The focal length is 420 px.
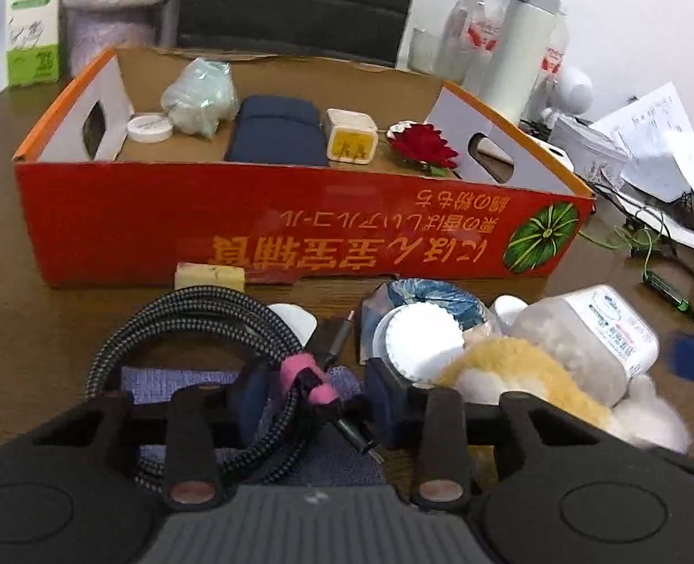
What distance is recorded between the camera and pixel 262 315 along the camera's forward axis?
6.41 inches

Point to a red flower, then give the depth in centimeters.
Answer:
(421, 145), 34.5 centimeters

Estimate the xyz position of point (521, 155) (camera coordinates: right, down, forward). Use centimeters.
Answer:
(13.9, -9.7, 30.4)

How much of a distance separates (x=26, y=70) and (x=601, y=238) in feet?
2.185

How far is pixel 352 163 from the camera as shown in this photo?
1.100ft

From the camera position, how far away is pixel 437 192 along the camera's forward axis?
193 millimetres

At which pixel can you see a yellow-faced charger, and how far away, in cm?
(351,136), 32.1 cm

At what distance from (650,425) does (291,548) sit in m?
0.156

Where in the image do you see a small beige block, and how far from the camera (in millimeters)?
[208,275], 177 millimeters

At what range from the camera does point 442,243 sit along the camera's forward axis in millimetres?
223

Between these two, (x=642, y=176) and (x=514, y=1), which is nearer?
(x=514, y=1)

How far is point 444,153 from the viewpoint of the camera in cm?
35.0

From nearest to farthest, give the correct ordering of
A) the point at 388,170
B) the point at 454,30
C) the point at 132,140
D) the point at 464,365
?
the point at 464,365 → the point at 132,140 → the point at 388,170 → the point at 454,30

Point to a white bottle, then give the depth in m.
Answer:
[600, 331], 0.176 m

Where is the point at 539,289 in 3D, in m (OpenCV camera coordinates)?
(0.132, 0.006, 0.270)

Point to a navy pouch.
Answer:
(277, 136)

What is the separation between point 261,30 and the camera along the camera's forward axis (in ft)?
1.293

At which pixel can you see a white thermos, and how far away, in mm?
(520, 49), 426 mm

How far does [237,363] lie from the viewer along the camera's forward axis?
16.8 cm

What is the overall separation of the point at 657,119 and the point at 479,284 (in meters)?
0.704

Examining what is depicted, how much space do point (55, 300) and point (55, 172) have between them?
69 mm

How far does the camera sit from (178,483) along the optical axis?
0.201 ft

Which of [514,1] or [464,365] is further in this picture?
[514,1]
